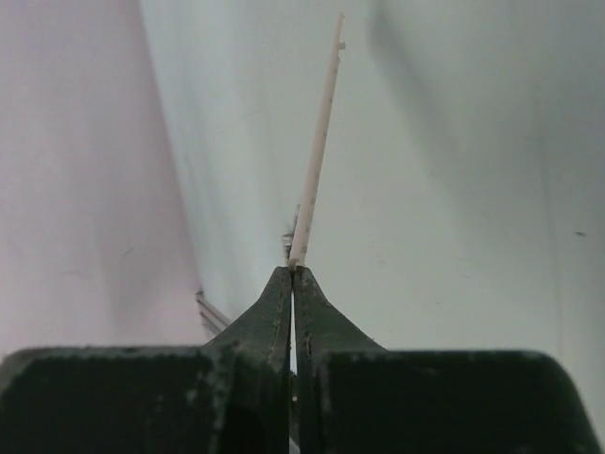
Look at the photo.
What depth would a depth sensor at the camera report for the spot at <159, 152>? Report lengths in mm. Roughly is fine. About 795 millimetres
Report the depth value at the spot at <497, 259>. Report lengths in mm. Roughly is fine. About 216 millimetres
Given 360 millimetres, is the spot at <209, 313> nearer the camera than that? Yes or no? No
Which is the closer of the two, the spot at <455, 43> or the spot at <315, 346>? The spot at <315, 346>
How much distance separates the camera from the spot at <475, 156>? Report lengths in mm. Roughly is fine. About 212 millimetres
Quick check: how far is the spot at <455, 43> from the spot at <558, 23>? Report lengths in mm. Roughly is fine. About 50 millimetres
